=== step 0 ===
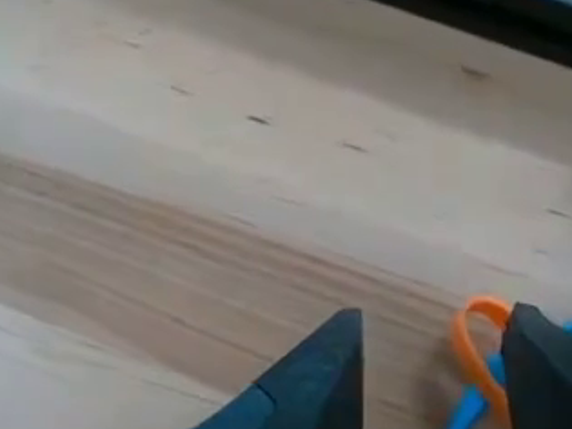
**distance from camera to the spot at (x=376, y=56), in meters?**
0.139

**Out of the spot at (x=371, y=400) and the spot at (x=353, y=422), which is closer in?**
spot at (x=353, y=422)

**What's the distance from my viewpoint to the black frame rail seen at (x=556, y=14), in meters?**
0.123

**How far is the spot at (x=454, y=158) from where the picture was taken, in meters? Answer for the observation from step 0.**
0.129

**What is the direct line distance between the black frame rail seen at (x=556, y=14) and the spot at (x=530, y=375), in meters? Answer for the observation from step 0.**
0.083

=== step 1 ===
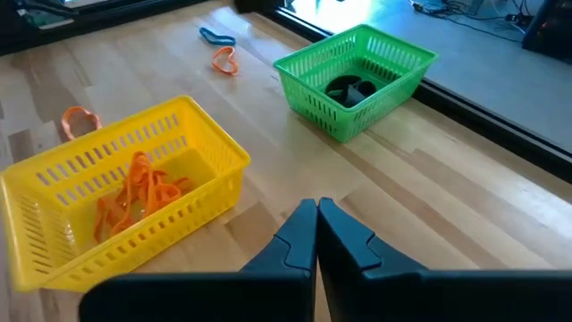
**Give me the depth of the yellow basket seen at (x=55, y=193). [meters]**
0.235

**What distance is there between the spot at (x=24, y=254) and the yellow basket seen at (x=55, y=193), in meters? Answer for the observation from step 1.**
0.079

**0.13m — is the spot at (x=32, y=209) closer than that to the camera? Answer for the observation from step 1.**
no

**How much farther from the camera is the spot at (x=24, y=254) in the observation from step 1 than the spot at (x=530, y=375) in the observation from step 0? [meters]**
0.090

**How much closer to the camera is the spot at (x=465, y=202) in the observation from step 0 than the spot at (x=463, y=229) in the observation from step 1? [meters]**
0.114

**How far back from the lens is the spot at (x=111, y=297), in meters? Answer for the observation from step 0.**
0.128

